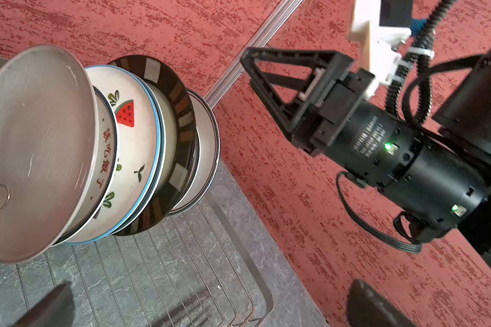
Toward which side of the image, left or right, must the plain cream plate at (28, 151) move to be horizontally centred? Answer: right
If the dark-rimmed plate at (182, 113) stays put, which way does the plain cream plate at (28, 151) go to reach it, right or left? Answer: right
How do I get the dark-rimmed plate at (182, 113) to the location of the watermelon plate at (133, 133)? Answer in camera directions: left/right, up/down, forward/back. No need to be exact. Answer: 6 cm left, 2 cm down, 1 cm back
